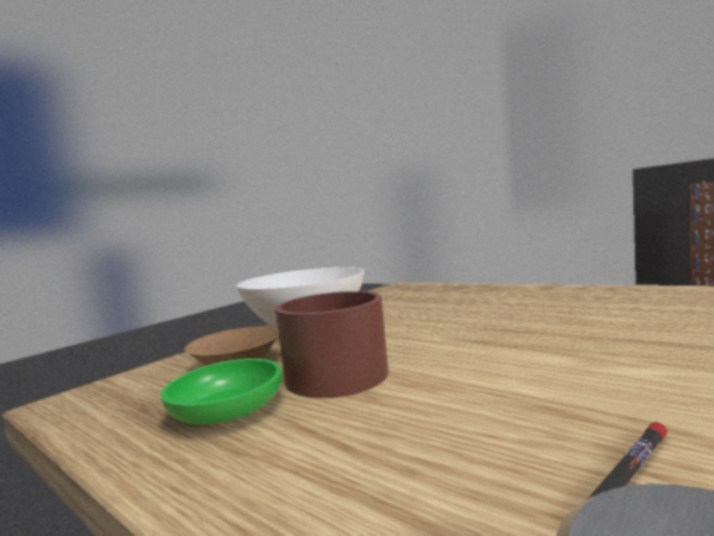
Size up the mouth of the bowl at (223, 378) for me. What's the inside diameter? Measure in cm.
8 cm

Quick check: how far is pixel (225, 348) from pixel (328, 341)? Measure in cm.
17 cm

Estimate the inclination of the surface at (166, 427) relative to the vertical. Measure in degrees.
90 degrees

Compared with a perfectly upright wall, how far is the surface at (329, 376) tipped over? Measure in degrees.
0 degrees

